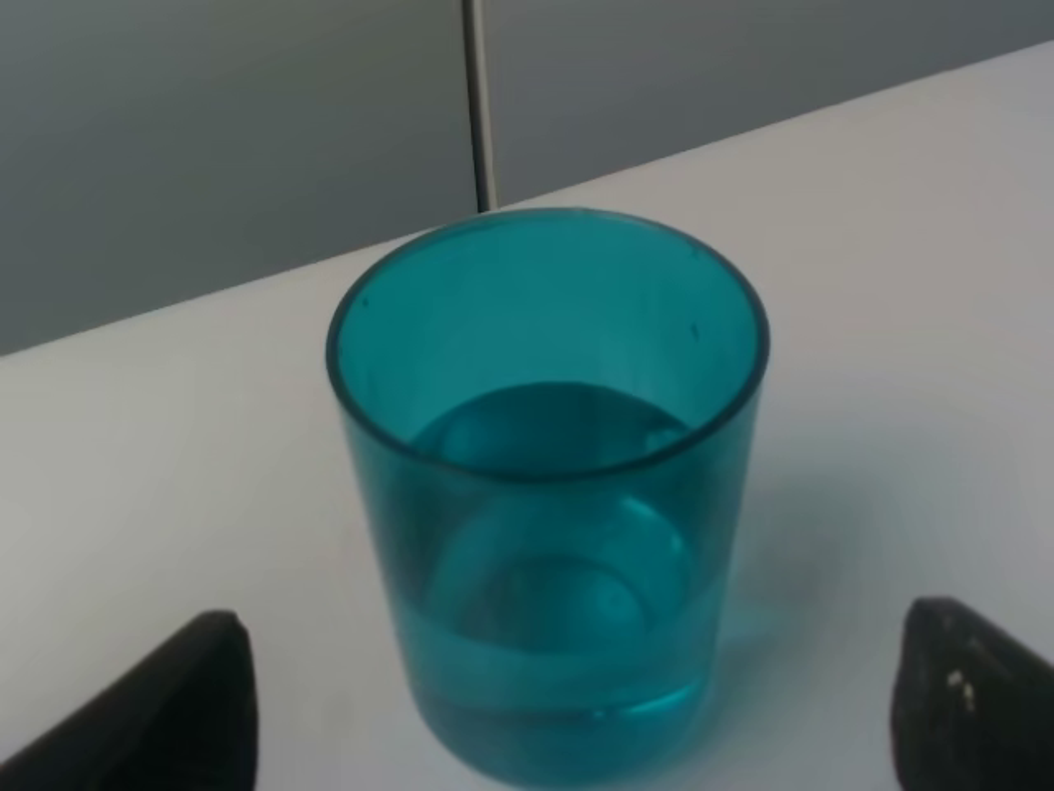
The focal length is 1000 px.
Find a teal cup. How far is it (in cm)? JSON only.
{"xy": [552, 496], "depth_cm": 14.4}
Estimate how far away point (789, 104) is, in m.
0.54
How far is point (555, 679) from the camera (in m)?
0.18
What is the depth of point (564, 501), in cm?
14.5
